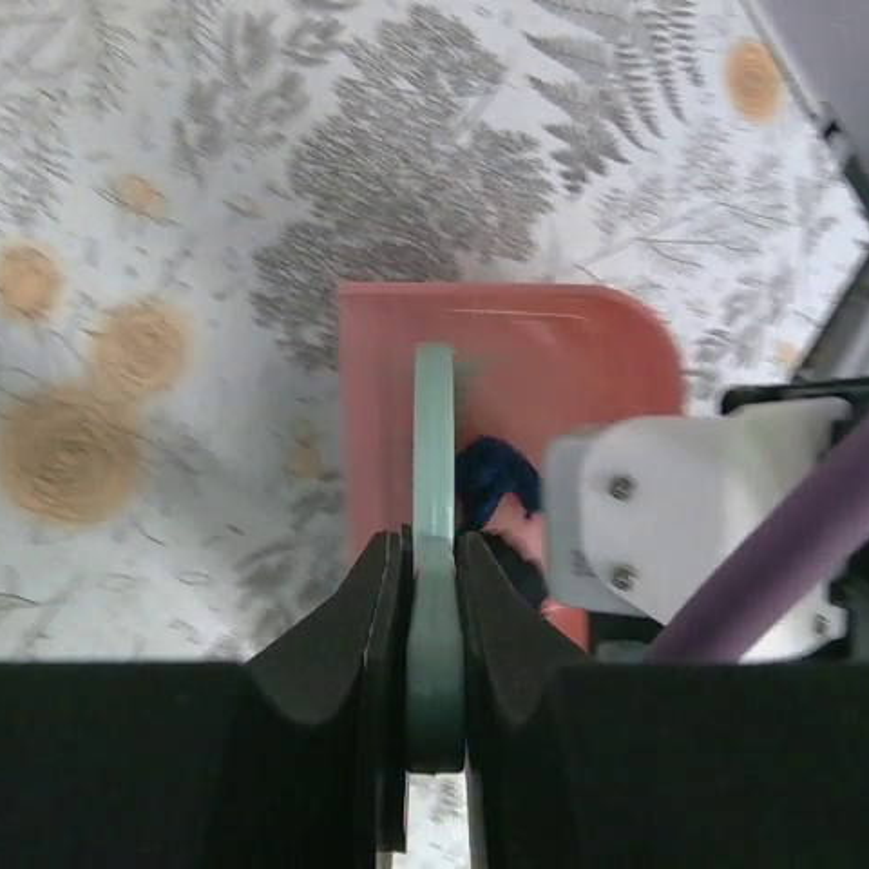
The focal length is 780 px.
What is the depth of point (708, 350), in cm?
38.4
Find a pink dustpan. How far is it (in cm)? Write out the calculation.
Position in the image: (565, 348)
Edge pixels: (343, 418), (682, 410)
Size in the image = √((682 − 343)² + (418 − 410)²) = 339 px
True size ≈ 12.5 cm
Distance = focal length × true size / size in the image = 780 × 12.5 / 339 = 28.8 cm
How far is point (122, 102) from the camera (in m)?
0.251
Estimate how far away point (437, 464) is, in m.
0.135
